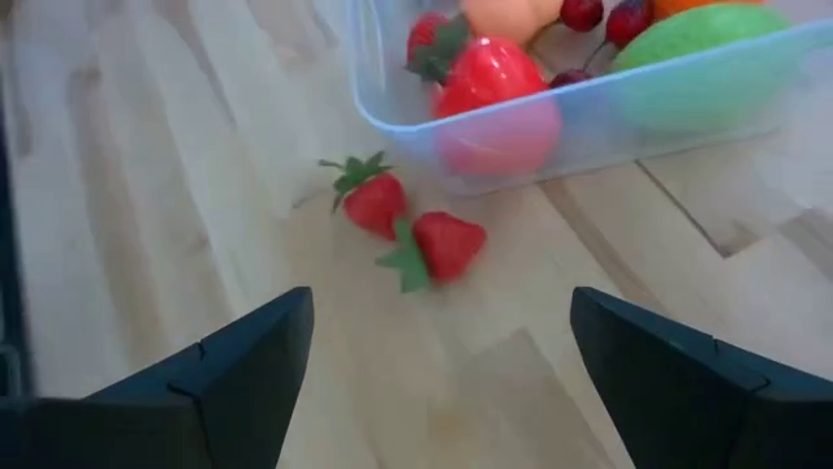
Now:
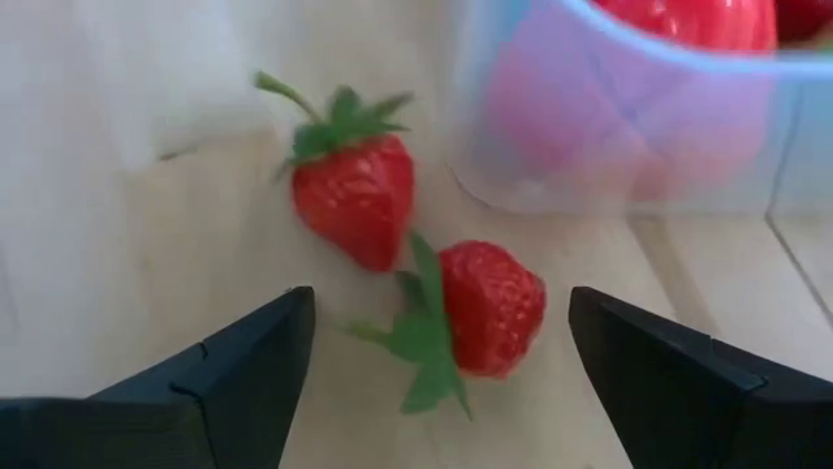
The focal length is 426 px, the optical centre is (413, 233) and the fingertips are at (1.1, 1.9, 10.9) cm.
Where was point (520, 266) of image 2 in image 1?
[459, 221]
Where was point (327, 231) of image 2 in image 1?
[365, 224]
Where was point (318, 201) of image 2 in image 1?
[355, 210]
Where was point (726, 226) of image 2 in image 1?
[607, 173]
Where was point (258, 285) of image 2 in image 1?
[342, 260]
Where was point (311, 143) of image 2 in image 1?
[345, 185]
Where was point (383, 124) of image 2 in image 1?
[379, 167]
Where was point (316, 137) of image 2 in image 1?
[346, 181]
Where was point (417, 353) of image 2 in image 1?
[399, 264]
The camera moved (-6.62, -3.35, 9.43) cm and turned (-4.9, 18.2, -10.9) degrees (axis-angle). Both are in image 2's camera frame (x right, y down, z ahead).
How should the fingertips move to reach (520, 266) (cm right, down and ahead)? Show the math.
Match in image 1: (459, 221)
Lens distortion: small
Corrected for the turn = (459, 221) rotated by (4.9, -18.2, 10.9) degrees = (328, 180)
Shift in x = 328 − 520 = -192 px
Pixels from centre = 328 − 413 = -85 px
Depth = (focal length × move right − pixels from centre × move ahead) / shift = (426 × (-6.62) − (-85) × 9.43) / (-192) = (-2820.12 − (-801.55)) / (-192) = -2018.57 / (-192) = 10.5 cm
Right of the camera = (x − centre x) × depth / focal length = (520 − 413) × 10.5 / 426 = 2.6 cm
Down from the camera = (y − centre y) × depth / focal length = (266 − 233) × 10.5 / 426 = 0.8 cm
From the fingertips = (right, down, depth) − fingertips = (2.6, 0.8, 10.5) − (1.1, 1.9, 10.9) = (1.5, -1.1, -0.4) cm
Between the fingers? maybe
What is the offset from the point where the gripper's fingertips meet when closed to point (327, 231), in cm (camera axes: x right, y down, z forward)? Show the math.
Match in image 1: (365, 224)
Lens distortion: small
Corrected for the turn = (365, 224) rotated by (4.9, -18.2, 10.9) degrees = (224, 161)
Shift in x = 224 − 327 = -103 px
Pixels from centre = 224 − 413 = -189 px
Depth = (focal length × move right − pixels from centre × move ahead) / shift = (426 × (-6.62) − (-189) × 9.43) / (-103) = (-2820.12 − (-1782.27)) / (-103) = -1037.85 / (-103) = 10.1 cm
Right of the camera = (x − centre x) × depth / focal length = (327 − 413) × 10.1 / 426 = -2.0 cm
Down from the camera = (y − centre y) × depth / focal length = (231 − 233) × 10.1 / 426 = 0.0 cm
From the fingertips = (right, down, depth) − fingertips = (-2.0, 0.0, 10.1) − (1.1, 1.9, 10.9) = (-3.1, -1.9, -0.8) cm
Between the fingers? no
